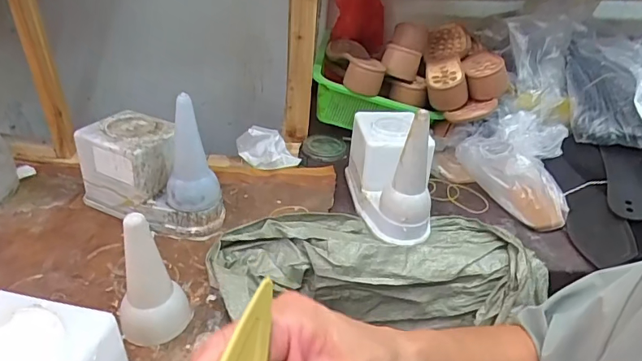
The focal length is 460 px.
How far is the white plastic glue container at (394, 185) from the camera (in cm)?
65.1
